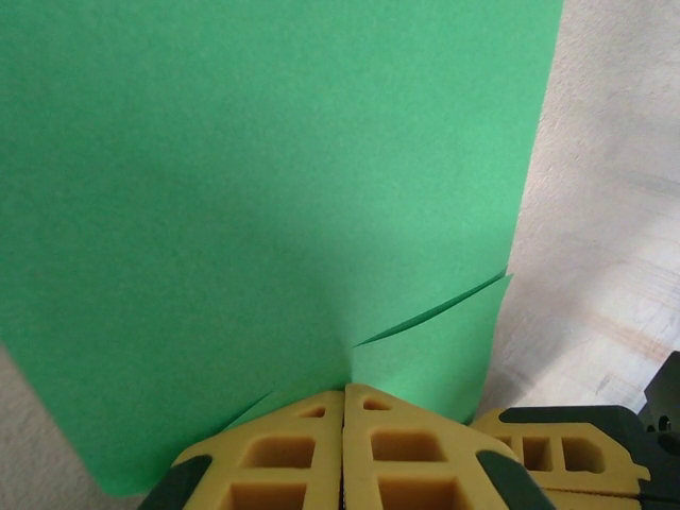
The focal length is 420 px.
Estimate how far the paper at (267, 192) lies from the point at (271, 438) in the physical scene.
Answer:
The Euclidean distance from the point at (271, 438) to the paper at (267, 192) measures 42 millimetres.
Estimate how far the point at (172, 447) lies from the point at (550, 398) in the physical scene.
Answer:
The Euclidean distance from the point at (550, 398) to the point at (172, 447) measures 201 millimetres.
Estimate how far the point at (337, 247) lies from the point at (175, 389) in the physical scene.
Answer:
The Euclidean distance from the point at (175, 389) to the point at (337, 247) measures 35 millimetres.
